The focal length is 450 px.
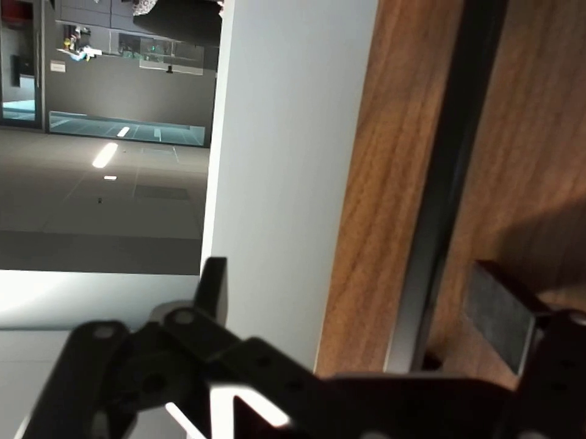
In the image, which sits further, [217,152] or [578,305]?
[217,152]

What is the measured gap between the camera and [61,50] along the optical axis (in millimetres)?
6081

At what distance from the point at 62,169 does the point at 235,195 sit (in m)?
4.82

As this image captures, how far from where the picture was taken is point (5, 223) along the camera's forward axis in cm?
320.5

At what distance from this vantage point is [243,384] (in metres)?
0.09

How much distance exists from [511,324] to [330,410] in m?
0.08

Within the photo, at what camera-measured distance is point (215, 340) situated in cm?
10.2

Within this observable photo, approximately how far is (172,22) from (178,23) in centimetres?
7.5

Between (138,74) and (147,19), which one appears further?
(138,74)

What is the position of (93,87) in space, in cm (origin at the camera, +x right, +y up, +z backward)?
(-290.3, 192.1, -632.1)

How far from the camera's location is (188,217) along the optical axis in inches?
152.89

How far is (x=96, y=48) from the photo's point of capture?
6.02m

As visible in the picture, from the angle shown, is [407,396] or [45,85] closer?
[407,396]

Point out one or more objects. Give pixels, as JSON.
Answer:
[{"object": "long dark bar", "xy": [439, 202]}]

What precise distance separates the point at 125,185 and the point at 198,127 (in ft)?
7.57

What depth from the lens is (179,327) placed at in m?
0.11

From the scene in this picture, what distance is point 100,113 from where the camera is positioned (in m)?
6.45

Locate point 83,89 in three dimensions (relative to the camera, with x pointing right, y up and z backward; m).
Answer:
(-3.034, 1.894, -6.309)
